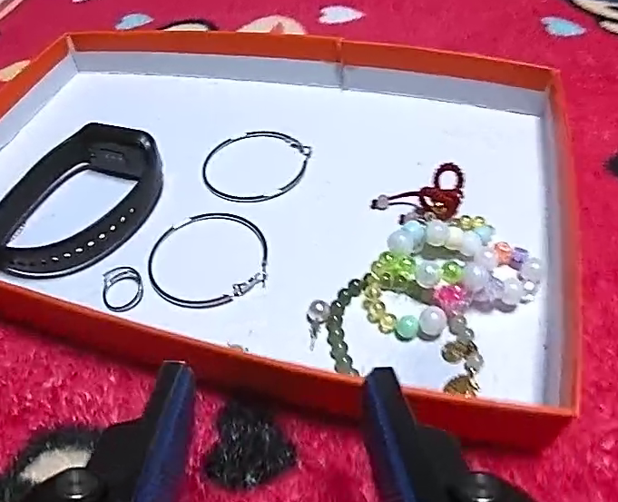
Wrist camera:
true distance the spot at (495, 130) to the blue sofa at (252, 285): Not visible
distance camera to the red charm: 8.9 inches
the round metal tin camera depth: No round metal tin in view
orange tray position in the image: (564, 240)
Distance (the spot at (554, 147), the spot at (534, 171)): 0.6 inches
